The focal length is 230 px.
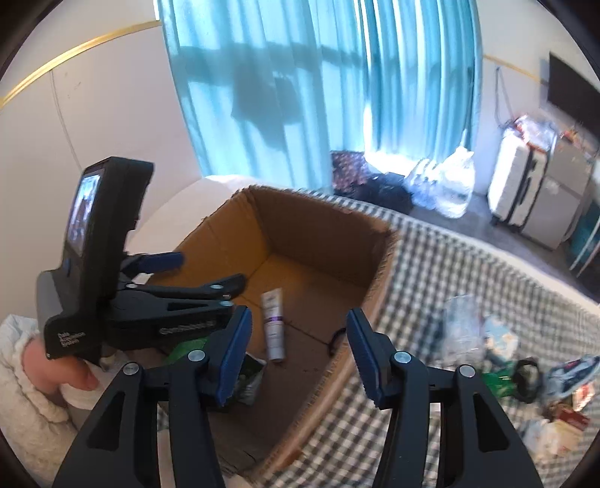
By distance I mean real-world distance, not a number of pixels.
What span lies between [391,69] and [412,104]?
1.103 ft

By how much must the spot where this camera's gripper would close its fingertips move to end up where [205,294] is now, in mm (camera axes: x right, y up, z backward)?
(-63, 8, -12)

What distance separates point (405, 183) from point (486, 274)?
1.282m

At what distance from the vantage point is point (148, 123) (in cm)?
44.1

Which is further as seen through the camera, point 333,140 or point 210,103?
point 333,140

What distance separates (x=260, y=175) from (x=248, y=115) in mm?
269

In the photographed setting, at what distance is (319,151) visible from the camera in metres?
1.225

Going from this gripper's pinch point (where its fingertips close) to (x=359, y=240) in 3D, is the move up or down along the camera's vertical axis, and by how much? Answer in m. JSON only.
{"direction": "up", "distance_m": 0.049}

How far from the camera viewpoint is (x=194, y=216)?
530mm

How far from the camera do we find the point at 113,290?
0.090m

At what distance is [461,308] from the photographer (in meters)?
0.241

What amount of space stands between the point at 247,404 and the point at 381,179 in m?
1.608

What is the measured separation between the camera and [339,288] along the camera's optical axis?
1.139 feet

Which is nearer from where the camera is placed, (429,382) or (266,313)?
(429,382)

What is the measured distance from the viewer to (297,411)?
237mm

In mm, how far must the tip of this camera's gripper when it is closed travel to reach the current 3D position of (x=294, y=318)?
207

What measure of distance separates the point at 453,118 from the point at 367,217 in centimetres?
181.5

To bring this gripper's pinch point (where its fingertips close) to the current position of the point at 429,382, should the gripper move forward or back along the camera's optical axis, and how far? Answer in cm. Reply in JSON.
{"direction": "back", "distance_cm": 6.8}

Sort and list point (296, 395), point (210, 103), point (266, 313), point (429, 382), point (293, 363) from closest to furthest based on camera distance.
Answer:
point (429, 382), point (296, 395), point (293, 363), point (266, 313), point (210, 103)

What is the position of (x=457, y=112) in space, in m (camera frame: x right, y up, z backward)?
(1.202, 1.057, -1.221)

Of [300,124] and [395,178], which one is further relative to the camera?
[395,178]

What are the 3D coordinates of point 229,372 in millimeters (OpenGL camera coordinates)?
(-26, -45, -75)

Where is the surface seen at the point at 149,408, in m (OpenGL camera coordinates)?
(-0.051, -0.054, -0.053)

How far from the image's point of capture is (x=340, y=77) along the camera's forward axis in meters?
1.211

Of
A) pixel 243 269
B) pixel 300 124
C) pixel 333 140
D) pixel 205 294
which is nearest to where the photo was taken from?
pixel 205 294

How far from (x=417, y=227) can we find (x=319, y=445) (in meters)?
0.377

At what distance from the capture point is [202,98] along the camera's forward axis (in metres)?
0.595
